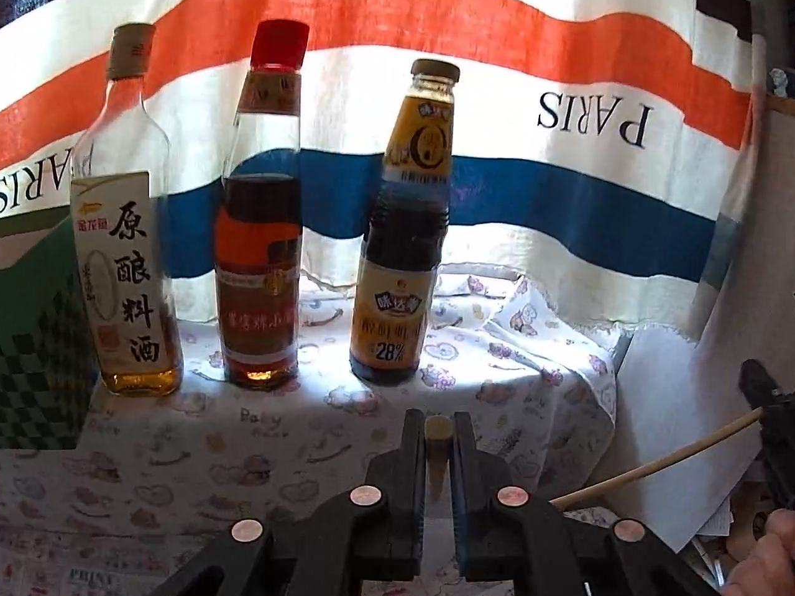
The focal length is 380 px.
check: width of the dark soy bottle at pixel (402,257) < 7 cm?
Yes.
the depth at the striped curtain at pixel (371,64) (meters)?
0.207 m.
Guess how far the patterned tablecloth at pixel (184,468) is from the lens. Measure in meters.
0.232 m.
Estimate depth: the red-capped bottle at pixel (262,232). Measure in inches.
8.5 in.
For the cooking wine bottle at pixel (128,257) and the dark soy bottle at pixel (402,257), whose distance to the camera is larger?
The dark soy bottle.
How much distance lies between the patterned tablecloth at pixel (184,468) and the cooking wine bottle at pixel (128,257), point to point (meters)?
0.161 m.
